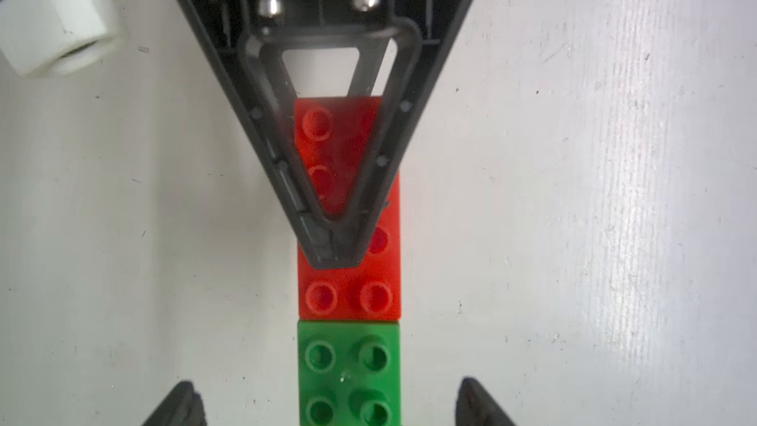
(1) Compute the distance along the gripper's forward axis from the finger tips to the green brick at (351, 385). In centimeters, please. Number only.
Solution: 2.0
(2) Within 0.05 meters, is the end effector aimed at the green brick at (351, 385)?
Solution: yes
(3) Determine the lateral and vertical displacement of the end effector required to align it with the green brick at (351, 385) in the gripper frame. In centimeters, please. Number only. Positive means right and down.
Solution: 0.6, 2.2
